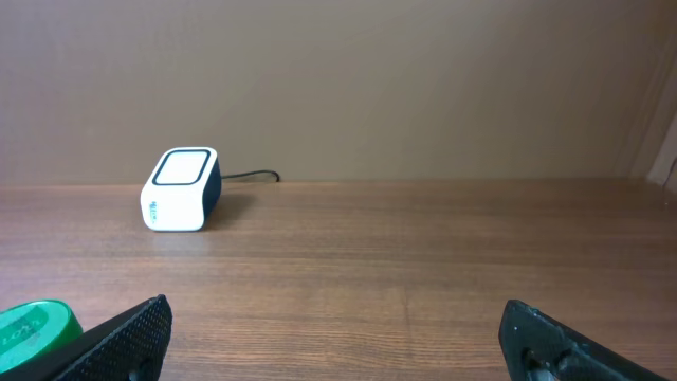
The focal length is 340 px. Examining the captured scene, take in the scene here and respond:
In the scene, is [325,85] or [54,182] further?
[54,182]

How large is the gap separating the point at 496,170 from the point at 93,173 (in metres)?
0.75

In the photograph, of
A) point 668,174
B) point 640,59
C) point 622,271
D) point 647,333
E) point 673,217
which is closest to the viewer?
point 647,333

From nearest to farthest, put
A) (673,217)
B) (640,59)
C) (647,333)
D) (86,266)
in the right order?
(647,333) < (86,266) < (673,217) < (640,59)

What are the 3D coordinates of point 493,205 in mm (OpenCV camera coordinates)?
(248, 26, 537)

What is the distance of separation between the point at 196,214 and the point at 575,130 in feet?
2.07

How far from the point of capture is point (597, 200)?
1.783 feet

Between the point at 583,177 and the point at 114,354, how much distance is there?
29.41 inches

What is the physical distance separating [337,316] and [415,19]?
438 mm

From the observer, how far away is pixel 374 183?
622 mm

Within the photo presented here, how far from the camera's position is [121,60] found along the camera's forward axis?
55.3 cm

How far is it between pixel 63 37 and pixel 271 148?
1.202ft

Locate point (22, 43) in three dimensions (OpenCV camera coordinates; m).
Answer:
(-0.500, -0.232, 0.545)

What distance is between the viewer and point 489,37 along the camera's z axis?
524mm

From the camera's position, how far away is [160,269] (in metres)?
0.41

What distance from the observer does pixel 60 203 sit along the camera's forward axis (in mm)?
582

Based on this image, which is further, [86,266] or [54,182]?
[54,182]

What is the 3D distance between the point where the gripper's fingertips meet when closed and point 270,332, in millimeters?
256

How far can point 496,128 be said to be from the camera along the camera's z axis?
588 millimetres

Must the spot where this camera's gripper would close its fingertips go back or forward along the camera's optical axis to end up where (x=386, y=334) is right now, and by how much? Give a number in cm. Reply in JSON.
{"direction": "forward", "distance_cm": 22.1}

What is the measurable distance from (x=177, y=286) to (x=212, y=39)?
0.38 metres

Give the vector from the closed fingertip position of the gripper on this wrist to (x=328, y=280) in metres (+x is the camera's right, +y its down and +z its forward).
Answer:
(-0.008, 0.069, 0.293)

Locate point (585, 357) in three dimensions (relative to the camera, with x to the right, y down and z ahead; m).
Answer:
(0.047, 0.032, 0.064)

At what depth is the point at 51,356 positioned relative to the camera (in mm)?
62

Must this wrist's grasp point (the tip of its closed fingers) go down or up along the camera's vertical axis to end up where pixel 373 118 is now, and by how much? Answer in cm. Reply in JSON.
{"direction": "up", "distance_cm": 15.6}

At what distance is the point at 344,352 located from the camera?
0.986 feet

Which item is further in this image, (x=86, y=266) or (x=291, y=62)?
(x=291, y=62)
